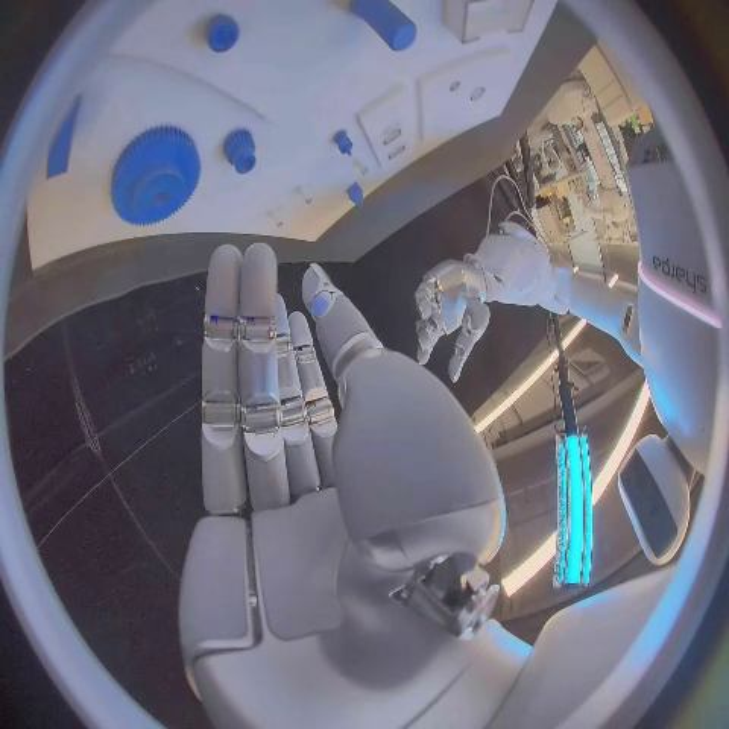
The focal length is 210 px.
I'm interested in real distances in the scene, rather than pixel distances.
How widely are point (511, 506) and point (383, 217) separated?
301.5cm

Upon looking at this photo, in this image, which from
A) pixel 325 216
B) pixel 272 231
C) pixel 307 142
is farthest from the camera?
pixel 325 216

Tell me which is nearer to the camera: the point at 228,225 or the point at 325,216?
the point at 228,225

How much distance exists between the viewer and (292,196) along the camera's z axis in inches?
8.18

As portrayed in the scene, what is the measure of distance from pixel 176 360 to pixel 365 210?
2.252ft

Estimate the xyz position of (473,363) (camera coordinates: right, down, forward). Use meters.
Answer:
(0.757, -0.003, 1.226)

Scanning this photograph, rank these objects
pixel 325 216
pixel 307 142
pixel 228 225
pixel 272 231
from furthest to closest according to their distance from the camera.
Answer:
pixel 325 216 > pixel 272 231 > pixel 228 225 > pixel 307 142

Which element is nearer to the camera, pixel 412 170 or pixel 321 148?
pixel 321 148

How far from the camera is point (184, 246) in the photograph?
0.497ft

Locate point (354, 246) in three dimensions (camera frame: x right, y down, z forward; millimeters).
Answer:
(-12, -294, 598)

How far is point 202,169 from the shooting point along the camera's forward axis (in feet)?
0.321

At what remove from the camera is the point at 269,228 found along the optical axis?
239mm

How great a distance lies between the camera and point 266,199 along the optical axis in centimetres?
18.3

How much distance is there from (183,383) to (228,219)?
23.88 inches

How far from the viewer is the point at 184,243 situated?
0.148 metres

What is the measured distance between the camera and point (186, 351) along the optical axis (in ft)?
1.837

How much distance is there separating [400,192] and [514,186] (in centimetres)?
60.4

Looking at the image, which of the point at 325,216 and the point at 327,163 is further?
the point at 325,216

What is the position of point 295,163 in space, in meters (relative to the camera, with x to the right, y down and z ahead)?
(-0.062, -0.160, 0.159)

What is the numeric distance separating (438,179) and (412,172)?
0.141 metres

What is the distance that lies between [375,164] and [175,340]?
2.385 feet

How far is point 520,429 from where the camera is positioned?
2.672 metres

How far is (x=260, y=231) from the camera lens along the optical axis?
0.231 meters
